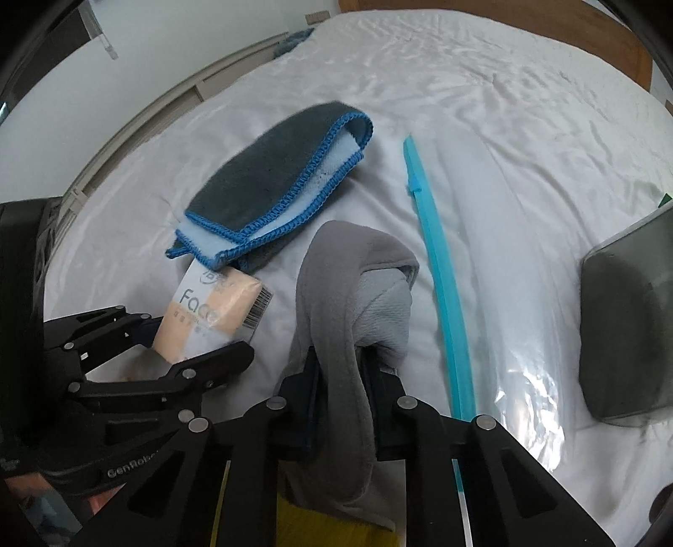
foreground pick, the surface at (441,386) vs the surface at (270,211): the surface at (441,386)
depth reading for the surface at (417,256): 6 inches
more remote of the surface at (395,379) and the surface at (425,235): the surface at (425,235)
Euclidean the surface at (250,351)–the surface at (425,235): 5 inches
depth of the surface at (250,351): 6 inches
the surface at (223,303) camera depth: 6 inches
